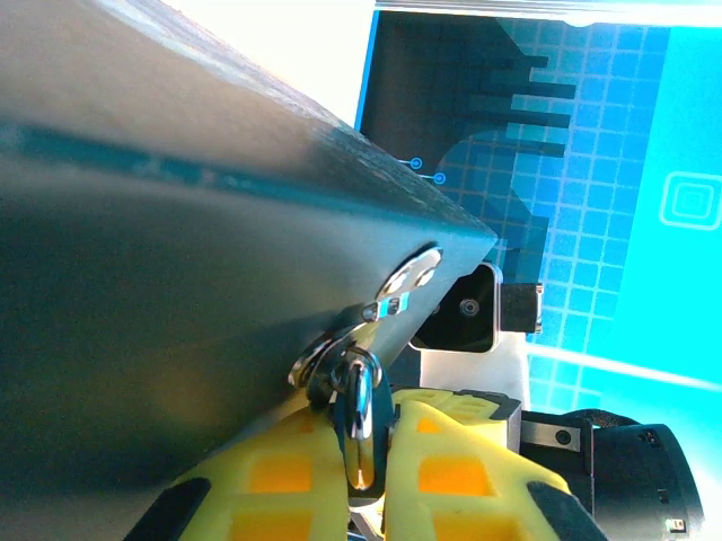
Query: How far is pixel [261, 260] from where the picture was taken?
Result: 6.0cm
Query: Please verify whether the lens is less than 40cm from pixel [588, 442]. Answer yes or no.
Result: Yes
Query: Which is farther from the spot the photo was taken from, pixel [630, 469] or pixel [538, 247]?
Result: Pixel [538, 247]
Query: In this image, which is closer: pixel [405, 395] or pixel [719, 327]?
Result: Pixel [405, 395]
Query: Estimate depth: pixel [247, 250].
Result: 5.6cm
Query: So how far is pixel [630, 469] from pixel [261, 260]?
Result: 23.6cm
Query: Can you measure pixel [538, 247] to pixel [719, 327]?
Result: 25.2cm
